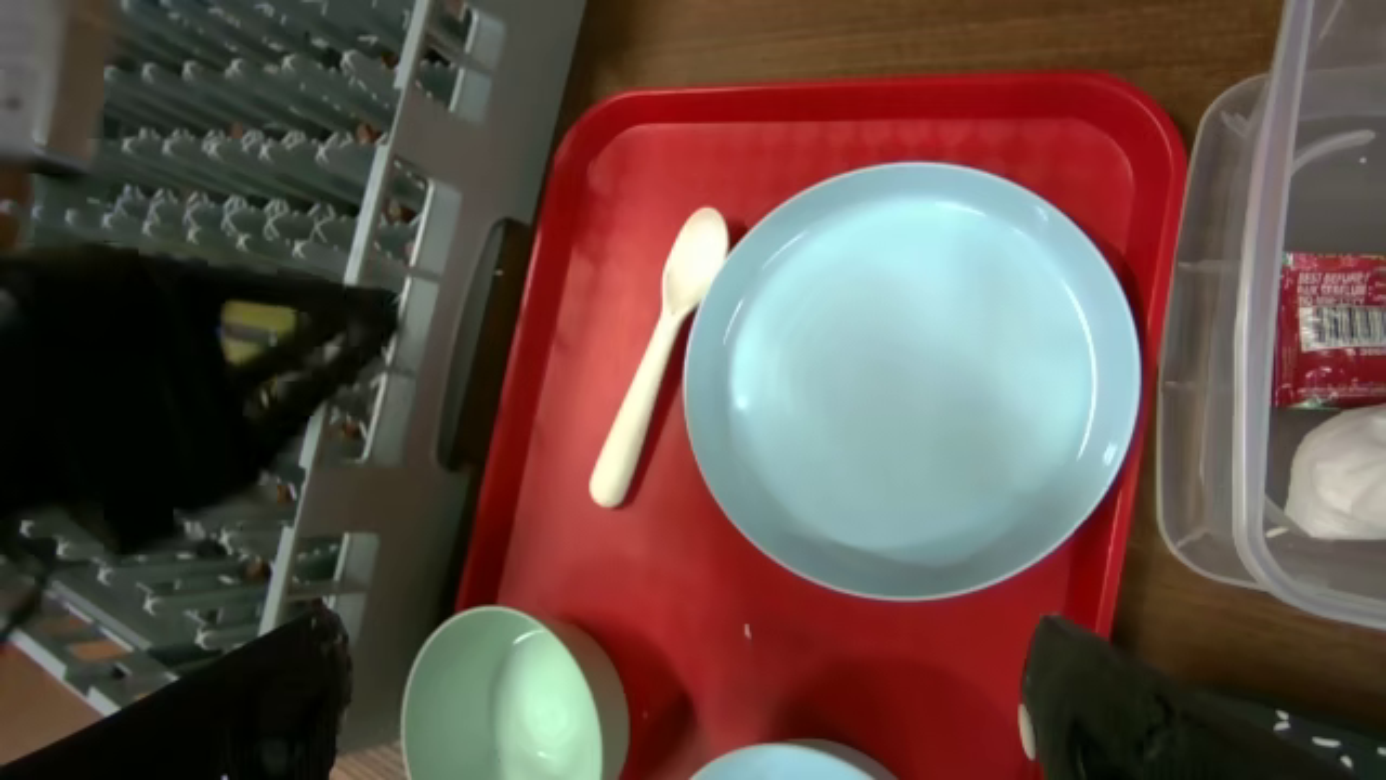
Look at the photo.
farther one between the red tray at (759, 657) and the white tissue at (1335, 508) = the red tray
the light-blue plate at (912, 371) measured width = 18.5 centimetres
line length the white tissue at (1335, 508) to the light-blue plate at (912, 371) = 14.4 centimetres
